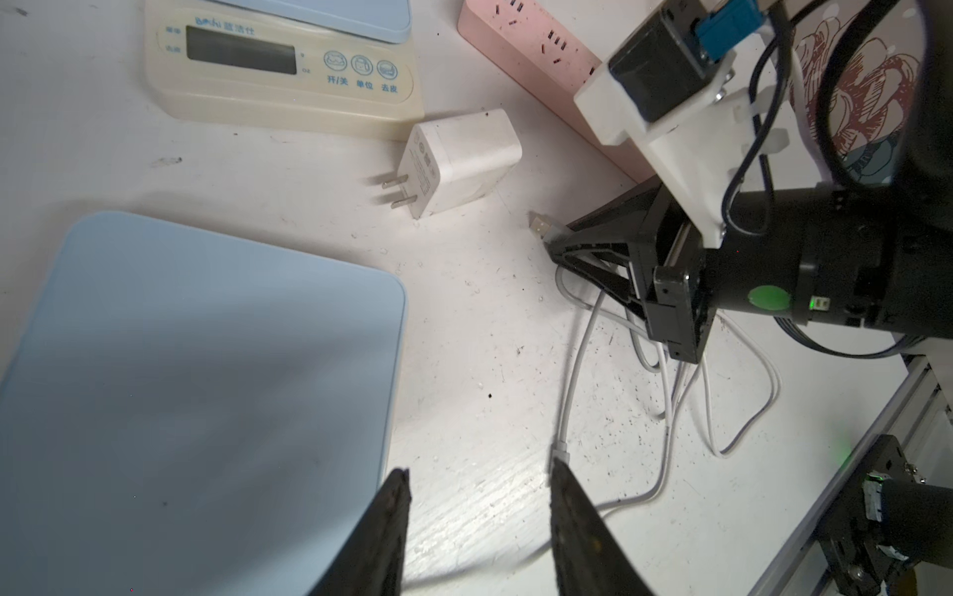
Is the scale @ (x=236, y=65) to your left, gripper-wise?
yep
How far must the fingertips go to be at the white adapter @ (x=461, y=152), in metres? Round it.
Around 0.14 metres to the white adapter @ (x=461, y=152).
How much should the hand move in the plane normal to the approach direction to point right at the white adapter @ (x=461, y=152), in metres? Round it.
Move the gripper 0.01 metres to the left and 0.07 metres up.
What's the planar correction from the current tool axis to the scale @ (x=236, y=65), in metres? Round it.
The in-plane displacement from the gripper axis to the scale @ (x=236, y=65) amounts to 0.12 metres to the left and 0.11 metres up.
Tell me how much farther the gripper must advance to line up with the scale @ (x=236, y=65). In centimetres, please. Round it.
That'd be 14 centimetres.
